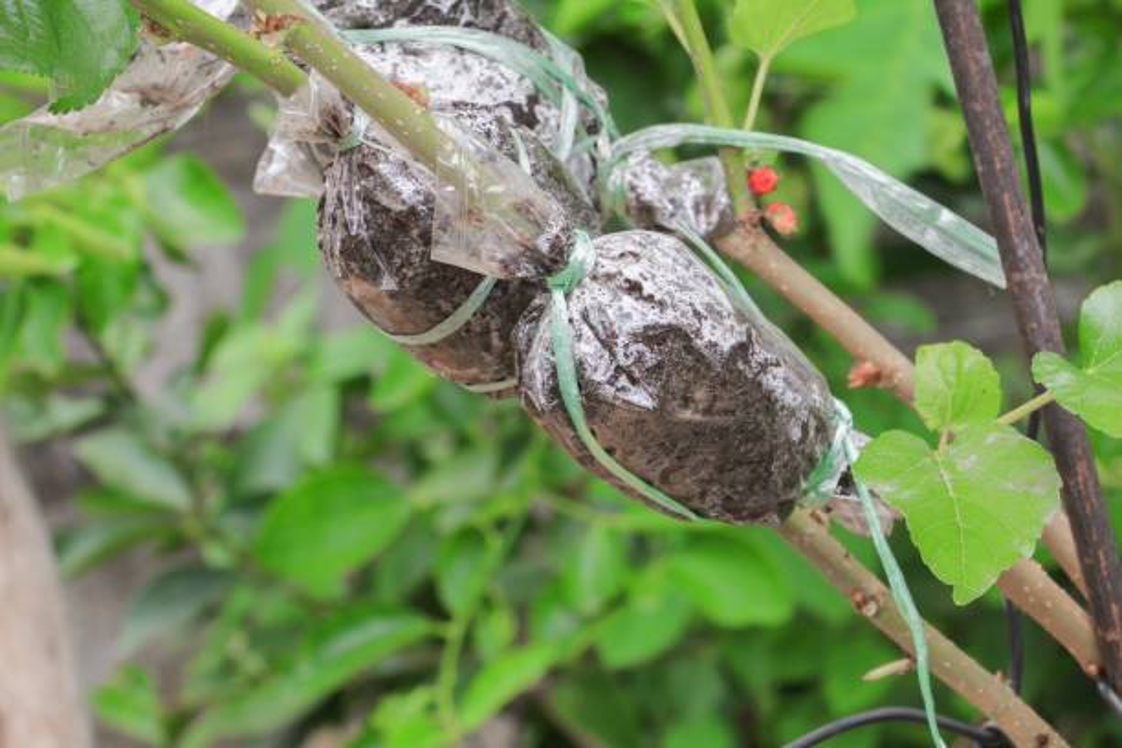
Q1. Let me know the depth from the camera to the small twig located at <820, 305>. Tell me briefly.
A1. It's 0.661 meters away.

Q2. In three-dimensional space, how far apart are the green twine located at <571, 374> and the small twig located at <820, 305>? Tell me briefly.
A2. I get 0.111 meters.

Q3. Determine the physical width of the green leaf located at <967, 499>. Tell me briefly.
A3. Around 0.050 meters across.

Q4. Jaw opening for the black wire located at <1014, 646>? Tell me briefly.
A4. Approximately 0.005 meters.

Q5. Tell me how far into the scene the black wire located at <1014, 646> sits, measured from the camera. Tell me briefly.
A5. About 0.693 meters.

